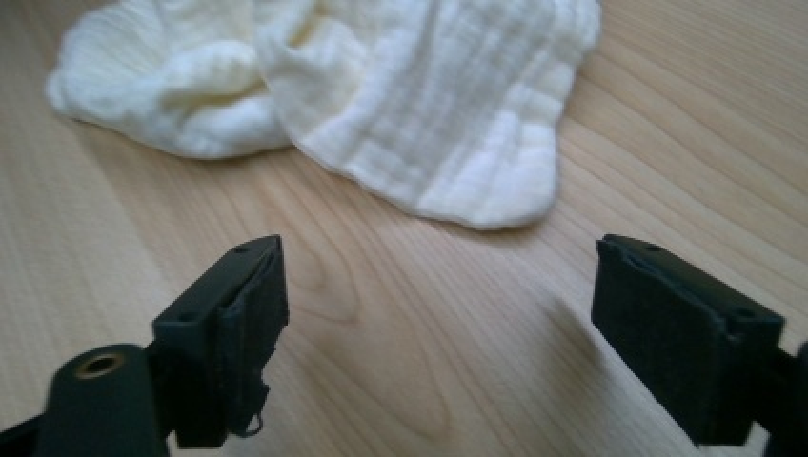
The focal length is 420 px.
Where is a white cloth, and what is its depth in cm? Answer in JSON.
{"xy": [416, 94], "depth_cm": 12.6}
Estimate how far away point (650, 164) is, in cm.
13.0
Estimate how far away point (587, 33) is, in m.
0.139
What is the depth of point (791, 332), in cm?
10.3
